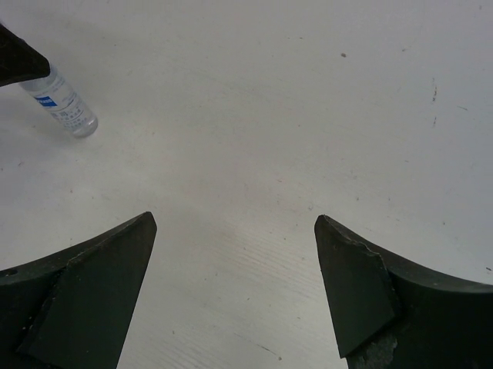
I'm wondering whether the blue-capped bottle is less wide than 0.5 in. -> No
